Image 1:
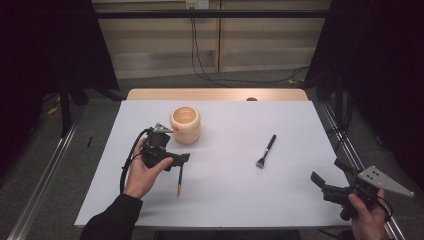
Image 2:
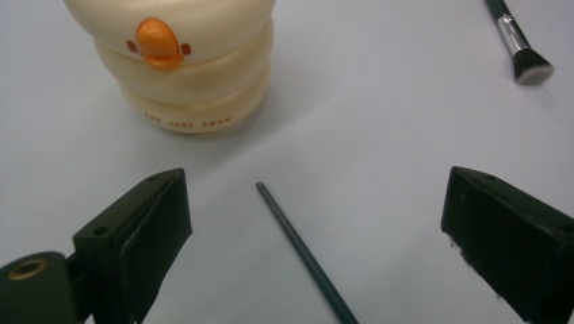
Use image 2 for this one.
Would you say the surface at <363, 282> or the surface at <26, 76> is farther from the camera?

surface at <26, 76>

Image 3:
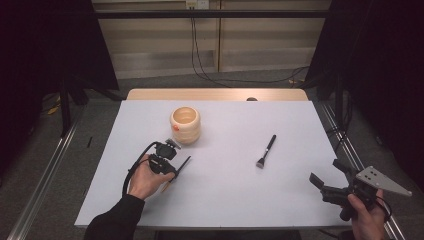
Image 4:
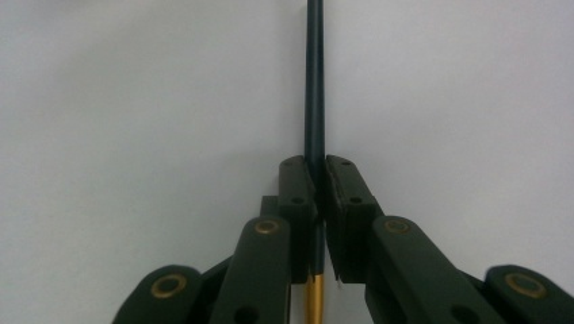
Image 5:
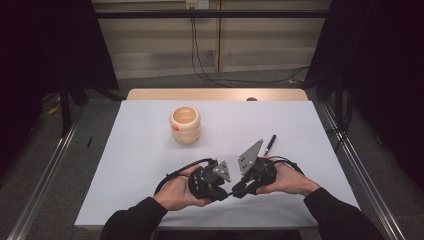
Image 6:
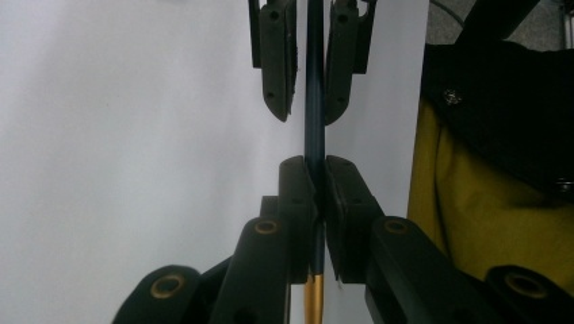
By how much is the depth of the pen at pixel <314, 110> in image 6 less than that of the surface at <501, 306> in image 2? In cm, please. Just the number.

7.2

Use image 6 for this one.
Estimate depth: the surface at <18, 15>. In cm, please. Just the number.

17.9

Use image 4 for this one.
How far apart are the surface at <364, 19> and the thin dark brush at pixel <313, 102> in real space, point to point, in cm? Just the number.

4.3

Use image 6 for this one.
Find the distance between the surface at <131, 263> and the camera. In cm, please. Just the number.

15.1

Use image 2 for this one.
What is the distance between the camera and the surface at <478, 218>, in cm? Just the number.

8.1

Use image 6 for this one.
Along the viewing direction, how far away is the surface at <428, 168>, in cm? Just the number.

23.6

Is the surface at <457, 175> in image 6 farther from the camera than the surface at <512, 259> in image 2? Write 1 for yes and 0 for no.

1

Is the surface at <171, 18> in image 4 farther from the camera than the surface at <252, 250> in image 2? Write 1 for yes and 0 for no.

0

